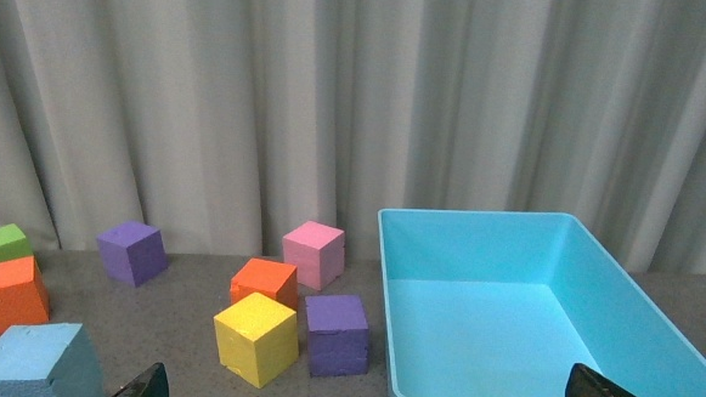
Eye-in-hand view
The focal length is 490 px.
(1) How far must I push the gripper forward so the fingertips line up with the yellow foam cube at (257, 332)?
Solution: 28.6 centimetres
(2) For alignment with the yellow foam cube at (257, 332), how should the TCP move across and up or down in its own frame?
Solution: left 6.6 centimetres, down 20.8 centimetres
